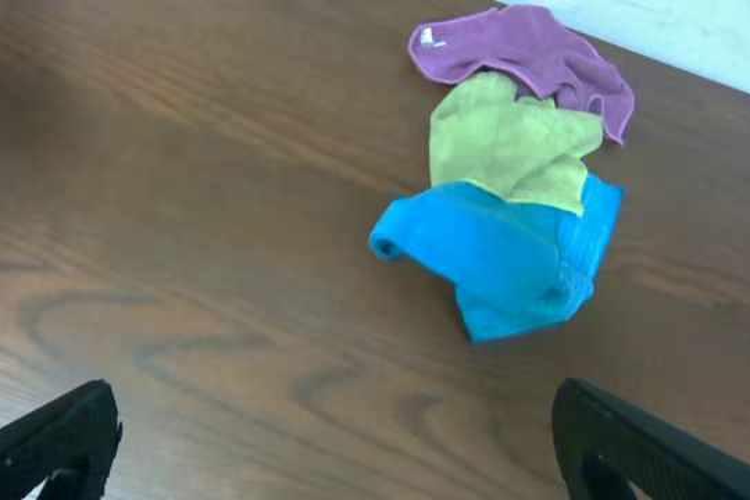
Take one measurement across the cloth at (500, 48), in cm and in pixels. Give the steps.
Physical size ≈ 27.0 cm
Endpoints: (425, 23), (632, 92)
Size in the image = √((632 − 425)² + (92 − 23)²) = 218 px
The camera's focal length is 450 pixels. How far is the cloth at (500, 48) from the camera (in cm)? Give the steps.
Distance = focal length × physical size / size in the image = 450 × 27.0 / 218 = 55.7 cm
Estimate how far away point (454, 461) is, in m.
0.382
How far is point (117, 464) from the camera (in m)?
0.342
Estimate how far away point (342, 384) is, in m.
0.391
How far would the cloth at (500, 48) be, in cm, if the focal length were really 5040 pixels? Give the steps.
Distance = focal length × physical size / size in the image = 5040 × 27.0 / 218 = 624.2 cm
